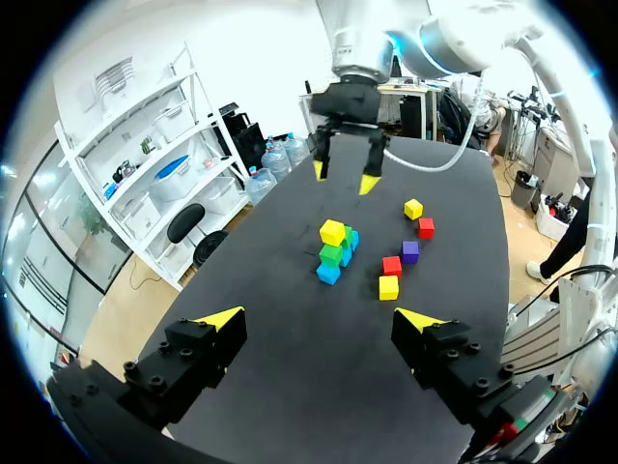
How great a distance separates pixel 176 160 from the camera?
49.75 inches

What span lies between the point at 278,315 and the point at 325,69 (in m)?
3.656

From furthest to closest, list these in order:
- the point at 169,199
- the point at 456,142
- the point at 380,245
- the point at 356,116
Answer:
the point at 169,199, the point at 456,142, the point at 380,245, the point at 356,116

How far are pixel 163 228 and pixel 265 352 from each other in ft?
5.514

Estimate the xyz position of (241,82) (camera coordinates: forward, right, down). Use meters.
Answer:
(1.731, -0.883, -1.775)

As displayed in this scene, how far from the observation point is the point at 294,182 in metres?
0.641

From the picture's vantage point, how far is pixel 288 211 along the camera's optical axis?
21.43 inches

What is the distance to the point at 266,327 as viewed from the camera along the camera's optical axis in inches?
13.14

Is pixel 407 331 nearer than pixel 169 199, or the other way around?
pixel 407 331

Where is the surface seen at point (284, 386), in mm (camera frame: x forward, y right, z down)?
(254, -53, 236)

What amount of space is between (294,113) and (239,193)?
1.550m

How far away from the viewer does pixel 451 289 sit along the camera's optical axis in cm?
29.4

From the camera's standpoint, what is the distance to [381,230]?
423 millimetres

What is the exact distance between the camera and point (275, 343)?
0.309 m

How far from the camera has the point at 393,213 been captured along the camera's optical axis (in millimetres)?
450

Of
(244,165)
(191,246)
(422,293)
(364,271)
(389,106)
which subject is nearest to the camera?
(422,293)

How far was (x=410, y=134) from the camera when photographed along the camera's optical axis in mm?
2128

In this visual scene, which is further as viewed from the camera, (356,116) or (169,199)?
(169,199)

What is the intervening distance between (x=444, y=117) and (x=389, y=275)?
121.9 cm

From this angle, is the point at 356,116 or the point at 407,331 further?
the point at 356,116

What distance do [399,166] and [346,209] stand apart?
25.0 cm

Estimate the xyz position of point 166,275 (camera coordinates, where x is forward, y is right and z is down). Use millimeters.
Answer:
(1283, -1222, 319)

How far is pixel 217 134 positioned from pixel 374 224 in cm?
191.6
